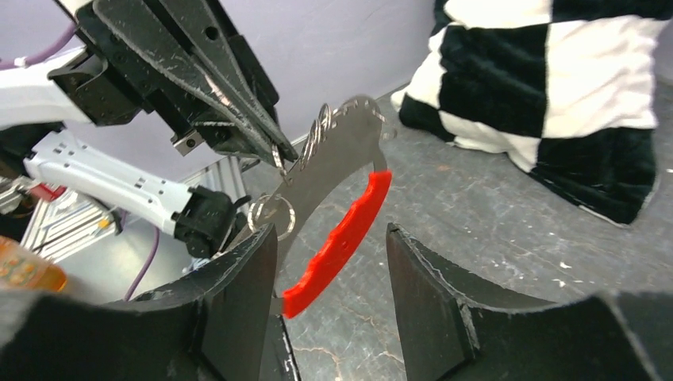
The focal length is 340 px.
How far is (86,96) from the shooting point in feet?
0.98

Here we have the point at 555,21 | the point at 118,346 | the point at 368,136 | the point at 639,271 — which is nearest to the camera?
the point at 118,346

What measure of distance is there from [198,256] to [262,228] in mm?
403

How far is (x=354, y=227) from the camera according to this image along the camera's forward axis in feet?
0.73

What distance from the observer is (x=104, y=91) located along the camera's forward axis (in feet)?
0.95

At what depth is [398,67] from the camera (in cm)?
83.1

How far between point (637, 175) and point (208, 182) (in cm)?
74.9

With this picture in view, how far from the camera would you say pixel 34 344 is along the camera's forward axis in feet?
0.11

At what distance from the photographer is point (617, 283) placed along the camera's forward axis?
38.1cm

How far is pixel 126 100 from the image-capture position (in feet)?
0.96

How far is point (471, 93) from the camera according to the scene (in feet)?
1.59

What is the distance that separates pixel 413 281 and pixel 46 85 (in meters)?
0.38

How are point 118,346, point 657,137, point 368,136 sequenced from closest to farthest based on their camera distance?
point 118,346 < point 368,136 < point 657,137

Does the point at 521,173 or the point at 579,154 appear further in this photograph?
the point at 521,173

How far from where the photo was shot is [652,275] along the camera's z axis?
376 mm

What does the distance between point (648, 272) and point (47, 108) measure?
0.66 meters

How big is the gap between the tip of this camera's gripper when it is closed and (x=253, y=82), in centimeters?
12.6

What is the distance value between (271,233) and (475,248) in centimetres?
39.6

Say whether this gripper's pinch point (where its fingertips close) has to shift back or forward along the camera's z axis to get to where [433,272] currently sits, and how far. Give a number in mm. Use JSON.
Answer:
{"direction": "back", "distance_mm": 58}

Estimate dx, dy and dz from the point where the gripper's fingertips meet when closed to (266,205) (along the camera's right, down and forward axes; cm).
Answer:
(-3.2, -1.0, 2.0)

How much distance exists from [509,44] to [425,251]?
1.466 feet

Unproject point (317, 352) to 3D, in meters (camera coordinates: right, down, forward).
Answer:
(-0.023, 0.207, 0.441)

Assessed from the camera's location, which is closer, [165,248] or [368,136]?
[368,136]

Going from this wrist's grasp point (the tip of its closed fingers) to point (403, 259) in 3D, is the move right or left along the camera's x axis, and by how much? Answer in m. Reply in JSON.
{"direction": "right", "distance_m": 0.024}

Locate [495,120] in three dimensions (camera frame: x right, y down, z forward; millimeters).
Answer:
(223, -99, 474)

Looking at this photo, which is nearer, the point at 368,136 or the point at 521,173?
the point at 368,136

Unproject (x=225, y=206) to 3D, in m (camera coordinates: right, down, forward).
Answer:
(-0.160, 0.022, 0.504)
